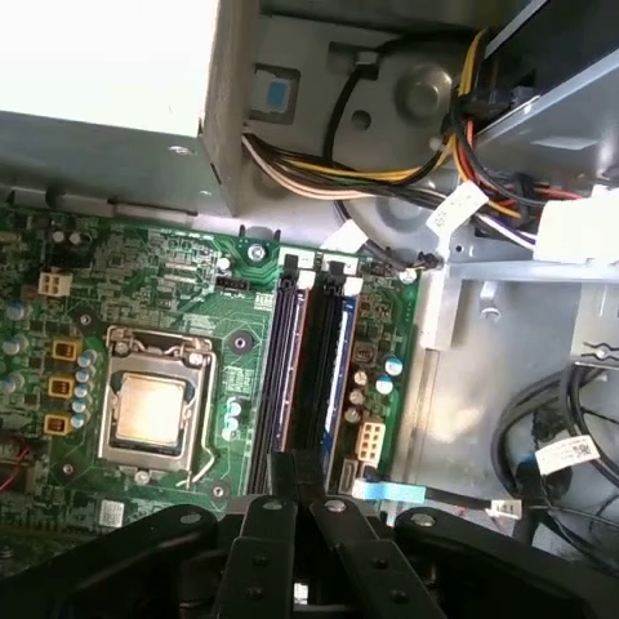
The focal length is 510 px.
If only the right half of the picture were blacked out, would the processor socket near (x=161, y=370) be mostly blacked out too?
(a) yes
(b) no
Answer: b
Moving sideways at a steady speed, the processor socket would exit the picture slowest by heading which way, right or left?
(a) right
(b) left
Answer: a
